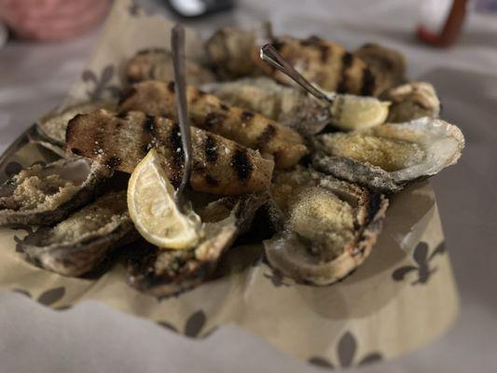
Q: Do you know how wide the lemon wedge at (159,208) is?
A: 2.7 centimetres
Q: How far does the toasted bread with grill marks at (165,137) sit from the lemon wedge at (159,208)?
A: 6.5 centimetres
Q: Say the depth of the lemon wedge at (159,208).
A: 45.3 centimetres
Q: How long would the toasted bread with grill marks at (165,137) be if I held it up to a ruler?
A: 13.4 centimetres
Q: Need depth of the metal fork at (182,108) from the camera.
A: 46.8 centimetres
